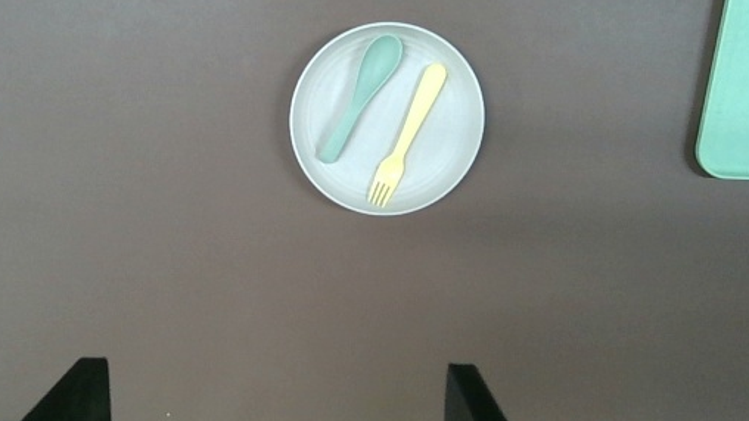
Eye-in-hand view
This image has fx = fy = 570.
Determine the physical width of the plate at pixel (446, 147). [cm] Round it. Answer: I'd put it at 20 cm.
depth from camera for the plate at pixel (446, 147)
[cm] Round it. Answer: 61 cm or so.
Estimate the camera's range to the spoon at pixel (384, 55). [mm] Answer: Around 580 mm.
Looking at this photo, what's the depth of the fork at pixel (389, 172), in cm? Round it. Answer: Roughly 61 cm.
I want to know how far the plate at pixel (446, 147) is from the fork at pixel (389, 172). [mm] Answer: About 65 mm apart.
